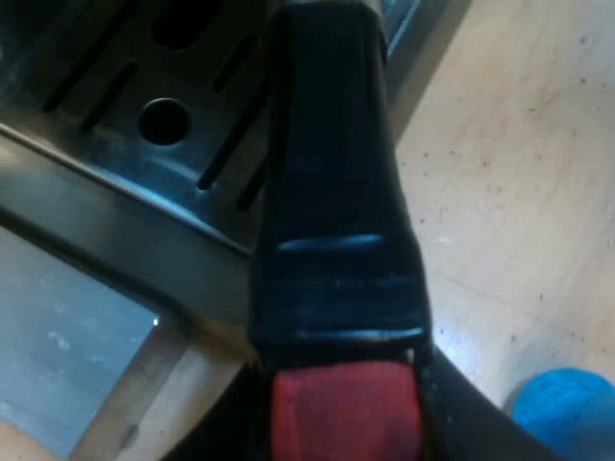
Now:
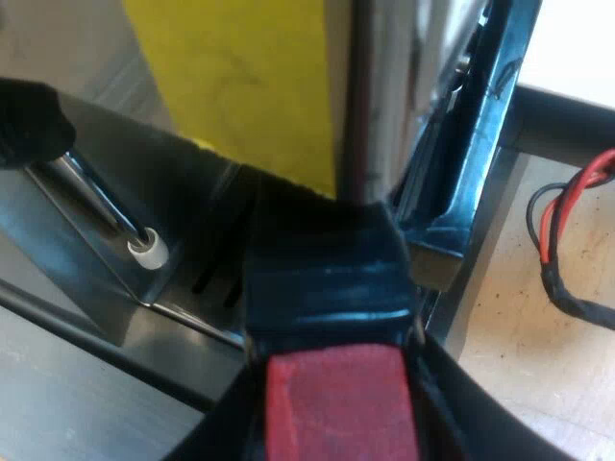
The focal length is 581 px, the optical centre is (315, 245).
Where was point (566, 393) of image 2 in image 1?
[487, 263]
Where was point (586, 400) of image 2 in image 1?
[508, 271]
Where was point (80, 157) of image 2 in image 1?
out of view
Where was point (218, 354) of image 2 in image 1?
[69, 185]
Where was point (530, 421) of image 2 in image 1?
[443, 290]
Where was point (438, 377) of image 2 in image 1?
on the gripper
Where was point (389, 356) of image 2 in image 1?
moved
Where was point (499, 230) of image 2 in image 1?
[438, 82]
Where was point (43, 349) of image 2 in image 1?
out of view
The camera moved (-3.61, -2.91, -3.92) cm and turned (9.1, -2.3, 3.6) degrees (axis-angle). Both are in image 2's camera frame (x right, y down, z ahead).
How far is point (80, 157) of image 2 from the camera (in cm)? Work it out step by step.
Match in image 1: out of view, so can't triangulate
Depth by eye ≈ 17.8 cm
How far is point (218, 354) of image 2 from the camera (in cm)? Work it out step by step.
Match in image 1: (69, 185)
Lens distortion: small
Without the rotation = (69, 185) rotated by (-9.1, 2.3, -3.6) degrees = (96, 292)
Disparity in x = 96 - 218 = -122 px
Pixels from centre = 96 - 315 = -219 px
Depth = (focal length * move right - pixels from centre * move ahead) / disparity = (581 * (-3.61) - (-219) * (-3.92)) / (-122) = (-2097.41 - 858.48) / (-122) = -2955.89 / (-122) = 24.2 cm
